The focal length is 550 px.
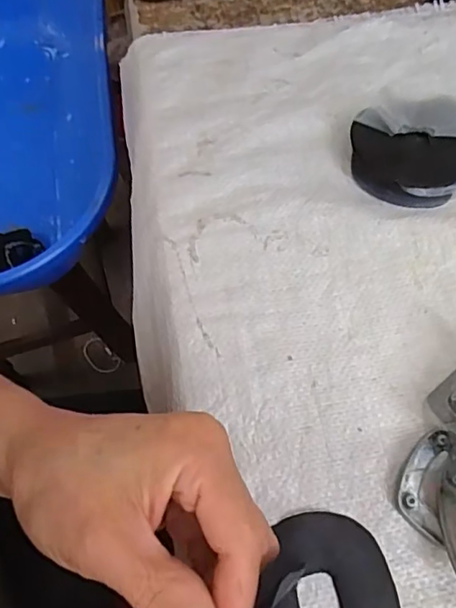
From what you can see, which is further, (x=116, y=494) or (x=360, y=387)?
(x=360, y=387)

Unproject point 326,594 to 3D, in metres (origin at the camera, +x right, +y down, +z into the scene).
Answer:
(0.051, 0.145, 0.283)

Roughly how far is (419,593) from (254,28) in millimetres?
430

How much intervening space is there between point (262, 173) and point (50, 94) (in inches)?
19.80

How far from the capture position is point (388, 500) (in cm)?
29.9

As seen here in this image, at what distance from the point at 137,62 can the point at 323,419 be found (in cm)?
32.1

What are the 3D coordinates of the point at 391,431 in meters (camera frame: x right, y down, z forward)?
(0.095, 0.072, 0.314)

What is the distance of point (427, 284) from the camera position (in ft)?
1.158

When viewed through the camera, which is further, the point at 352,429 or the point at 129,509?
the point at 352,429

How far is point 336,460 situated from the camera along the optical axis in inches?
12.22

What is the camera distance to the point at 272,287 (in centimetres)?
35.6

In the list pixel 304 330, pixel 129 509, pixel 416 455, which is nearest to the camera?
pixel 129 509

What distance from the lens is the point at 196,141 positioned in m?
0.405

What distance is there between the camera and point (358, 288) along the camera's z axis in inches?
13.95

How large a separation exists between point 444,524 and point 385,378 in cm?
8.3

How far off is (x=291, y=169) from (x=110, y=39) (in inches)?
31.44

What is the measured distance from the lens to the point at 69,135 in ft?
2.363

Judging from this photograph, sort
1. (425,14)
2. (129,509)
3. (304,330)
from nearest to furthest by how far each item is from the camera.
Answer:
(129,509), (304,330), (425,14)

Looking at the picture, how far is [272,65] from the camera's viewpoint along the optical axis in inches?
17.37

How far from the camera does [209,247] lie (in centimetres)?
36.8

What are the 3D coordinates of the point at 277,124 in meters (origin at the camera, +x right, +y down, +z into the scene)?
(0.040, -0.140, 0.415)

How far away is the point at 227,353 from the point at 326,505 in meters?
0.101

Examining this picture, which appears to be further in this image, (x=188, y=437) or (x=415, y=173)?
(x=415, y=173)
